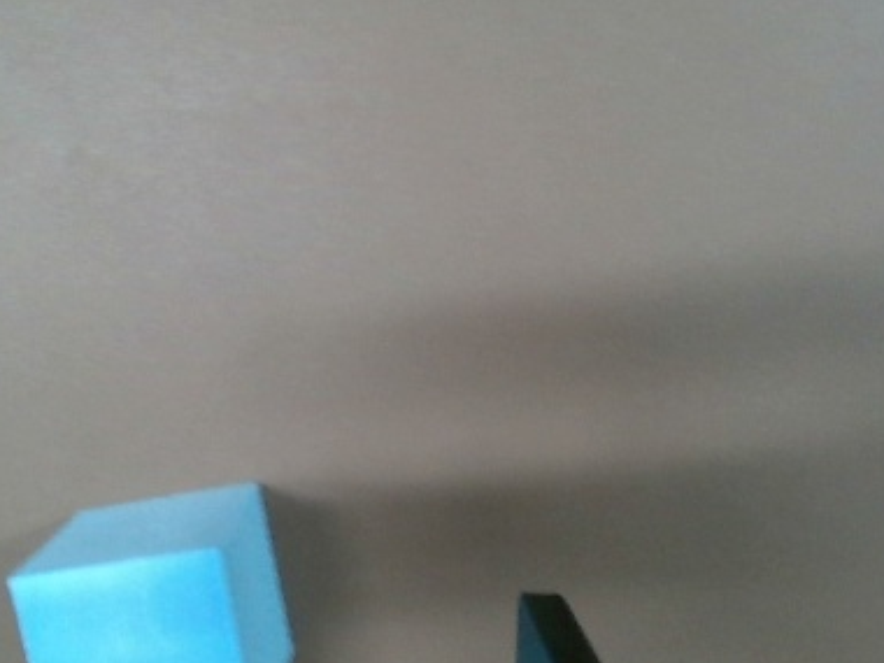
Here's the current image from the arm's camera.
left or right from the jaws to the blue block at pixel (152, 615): left
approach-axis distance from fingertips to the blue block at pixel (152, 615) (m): 0.054
